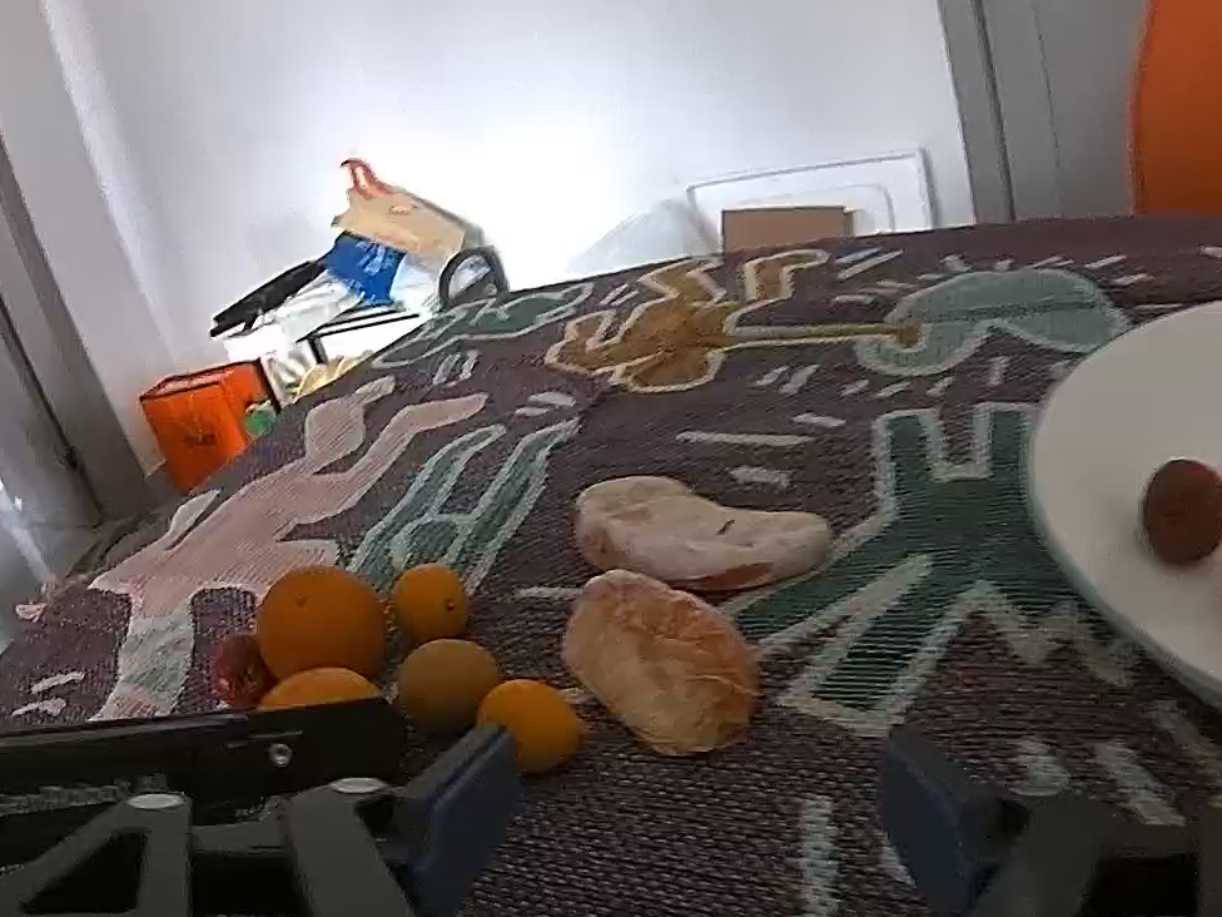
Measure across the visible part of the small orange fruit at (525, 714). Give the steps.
Actual span: about 2.5 cm
Endpoints: (499, 684), (565, 760)
Span in pixels = sqrt((565 - 499)^2 + (760 - 684)^2) = 101 px
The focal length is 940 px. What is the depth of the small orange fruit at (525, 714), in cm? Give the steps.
Distance from the camera = focal length * actual span / span in pixels = 940 * 2.5 / 101 = 23.3 cm
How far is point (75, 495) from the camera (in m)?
2.522
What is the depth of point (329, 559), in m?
0.335
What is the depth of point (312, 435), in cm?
46.8
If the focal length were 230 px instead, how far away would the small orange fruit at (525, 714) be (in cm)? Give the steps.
Distance from the camera = focal length * actual span / span in pixels = 230 * 2.5 / 101 = 5.7 cm
